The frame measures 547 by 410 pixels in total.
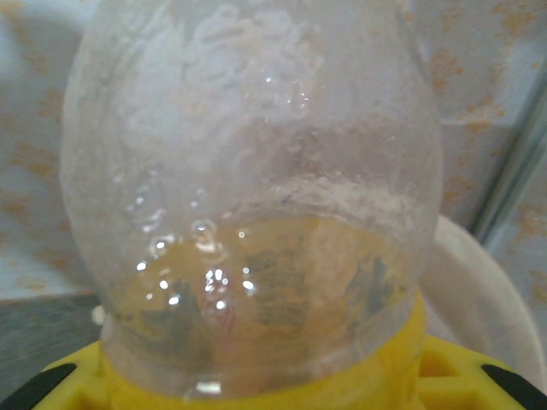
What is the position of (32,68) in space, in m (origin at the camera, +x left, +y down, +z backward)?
(0.257, -0.141, -0.348)

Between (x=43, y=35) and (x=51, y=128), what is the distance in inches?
4.28

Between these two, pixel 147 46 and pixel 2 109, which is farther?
pixel 2 109

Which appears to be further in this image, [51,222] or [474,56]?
[51,222]

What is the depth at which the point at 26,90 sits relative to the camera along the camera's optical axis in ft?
1.19

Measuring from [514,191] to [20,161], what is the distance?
66.4cm

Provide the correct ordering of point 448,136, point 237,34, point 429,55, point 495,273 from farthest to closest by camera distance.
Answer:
1. point 448,136
2. point 429,55
3. point 495,273
4. point 237,34

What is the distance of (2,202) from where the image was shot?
1.520 ft

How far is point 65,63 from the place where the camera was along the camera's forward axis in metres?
0.35

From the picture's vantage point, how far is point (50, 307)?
59.0cm

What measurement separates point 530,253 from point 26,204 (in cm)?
71.5

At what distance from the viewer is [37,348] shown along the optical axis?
536 mm

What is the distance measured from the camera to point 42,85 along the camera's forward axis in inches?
14.21

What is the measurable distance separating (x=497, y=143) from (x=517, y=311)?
0.31 meters

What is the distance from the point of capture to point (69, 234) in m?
0.51

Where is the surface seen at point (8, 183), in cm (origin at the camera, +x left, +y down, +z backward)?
(35.9, -2.5, -44.3)

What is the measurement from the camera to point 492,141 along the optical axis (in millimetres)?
448
